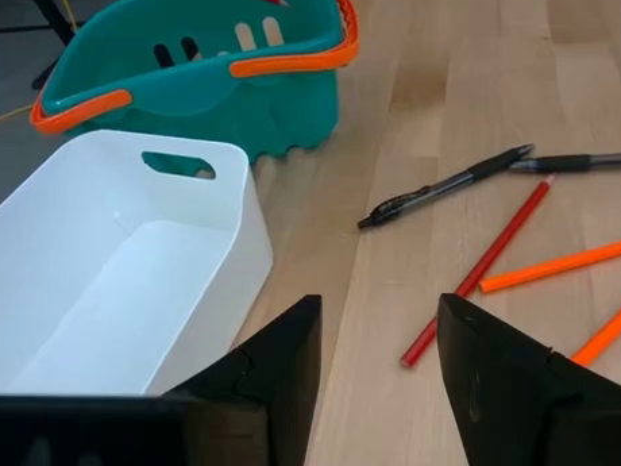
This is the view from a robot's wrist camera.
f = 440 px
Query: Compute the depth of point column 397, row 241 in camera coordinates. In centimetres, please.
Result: 28.8 centimetres.
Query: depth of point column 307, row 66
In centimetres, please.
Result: 28.1 centimetres.
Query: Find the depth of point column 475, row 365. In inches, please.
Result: 3.1 inches.
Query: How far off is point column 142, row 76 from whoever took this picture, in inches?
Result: 11.0 inches.
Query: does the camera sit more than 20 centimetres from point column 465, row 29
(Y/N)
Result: Y.
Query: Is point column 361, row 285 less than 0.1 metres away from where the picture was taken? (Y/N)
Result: N.
